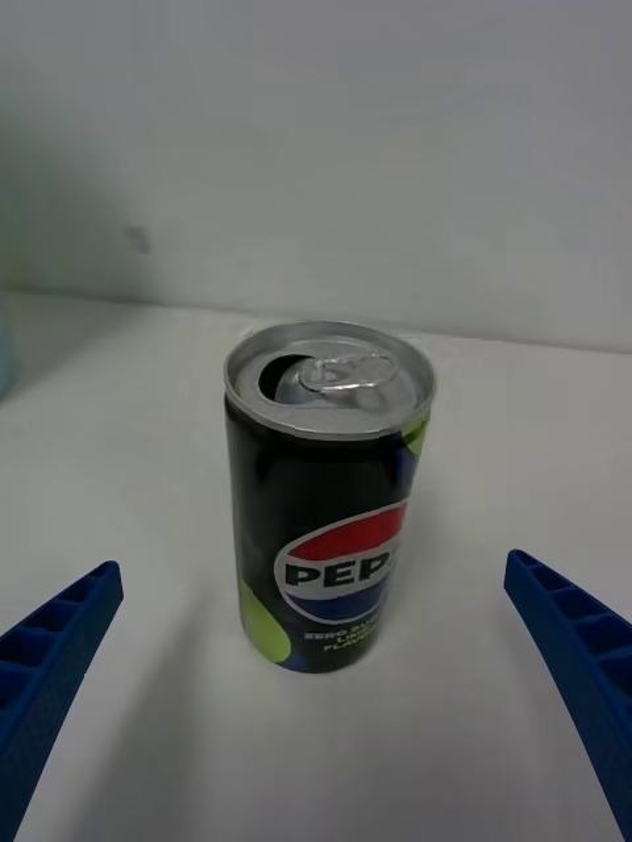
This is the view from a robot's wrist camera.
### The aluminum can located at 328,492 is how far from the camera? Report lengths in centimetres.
12 centimetres

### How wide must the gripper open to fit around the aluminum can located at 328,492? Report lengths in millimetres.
47 millimetres

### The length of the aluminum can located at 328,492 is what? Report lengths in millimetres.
112 millimetres

